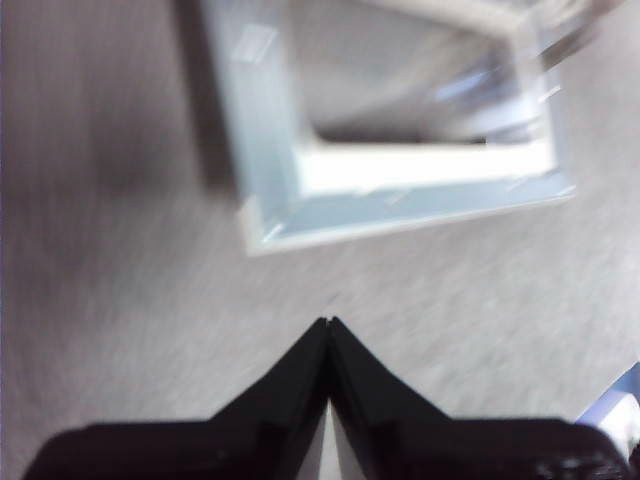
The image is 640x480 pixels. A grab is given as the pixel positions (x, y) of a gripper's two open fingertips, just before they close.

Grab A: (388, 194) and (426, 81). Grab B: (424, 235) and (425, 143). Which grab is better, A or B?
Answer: B

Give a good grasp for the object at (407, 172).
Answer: [[414, 141], [427, 238]]

